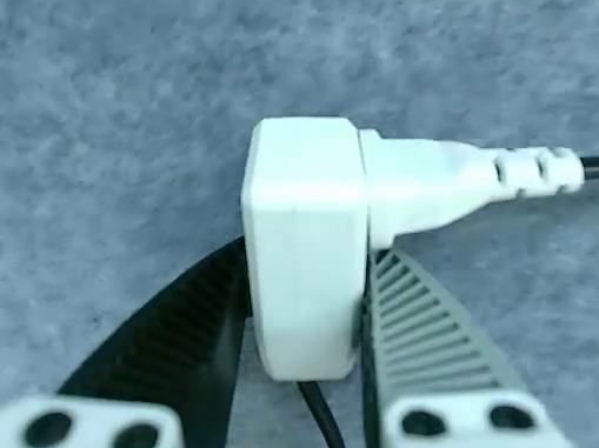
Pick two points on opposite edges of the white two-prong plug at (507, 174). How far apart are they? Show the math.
Real span ≈ 3.9 cm
Endpoints: (367, 189), (583, 167)
Span in the image = sqrt((583 - 367)^2 + (189 - 167)^2) = 217 px
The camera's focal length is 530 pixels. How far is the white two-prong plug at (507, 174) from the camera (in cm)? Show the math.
Distance from the camera = focal length * real span / span in the image = 530 * 3.9 / 217 = 9.5 cm
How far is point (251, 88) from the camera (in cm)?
11.5
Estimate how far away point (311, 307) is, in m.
0.103
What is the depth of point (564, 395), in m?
0.124
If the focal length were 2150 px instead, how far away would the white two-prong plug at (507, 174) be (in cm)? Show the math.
Distance from the camera = focal length * real span / span in the image = 2150 * 3.9 / 217 = 38.6 cm
